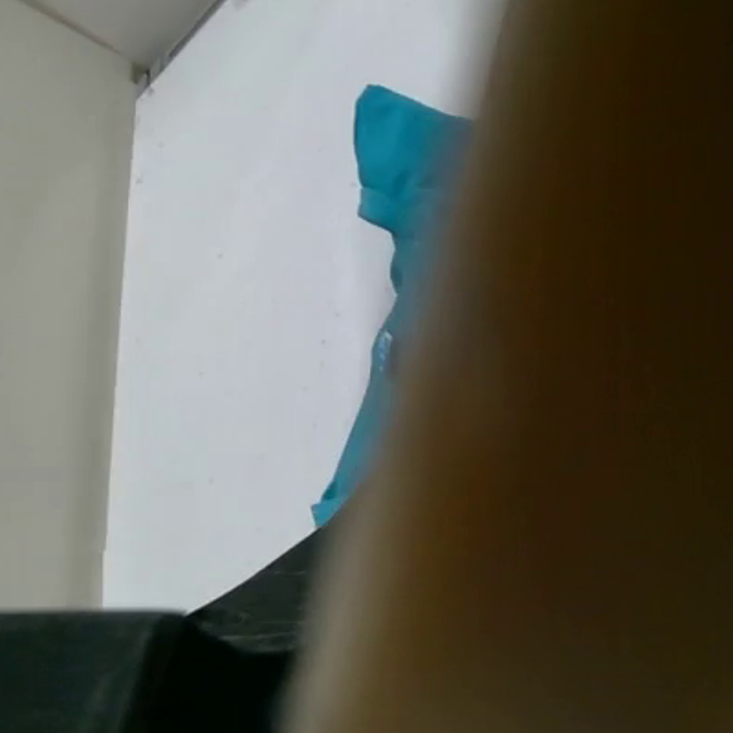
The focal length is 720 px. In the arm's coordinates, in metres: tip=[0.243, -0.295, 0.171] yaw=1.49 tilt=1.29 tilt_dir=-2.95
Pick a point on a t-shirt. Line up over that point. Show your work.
T-shirt: pixel (400, 160)
Spot straight below the gripper: (726, 523)
Offset right in the picture ≈ -0.110 m
Offset up in the picture ≈ 0.175 m
Picture right, in the arm's axes = (cos(yaw), sin(yaw)) = (cos(1.49), sin(1.49)) = (0.081, 0.997)
Picture up, in the arm's axes = (-sin(yaw), cos(yaw)) = (-0.997, 0.081)
Move = offset right × picture right + offset up × picture up = -0.110 × (0.081, 0.997) + 0.175 × (-0.997, 0.081) = (-0.183, -0.095) m
Target = tip + move = (0.243, -0.295) + (-0.183, -0.095) = (0.060, -0.390) m
Length of the move = √((-0.183)² + (-0.095)²) = 0.206 m
Lined up to begin with (within 0.02 m)? 0.206 ≥ 0.02, so no
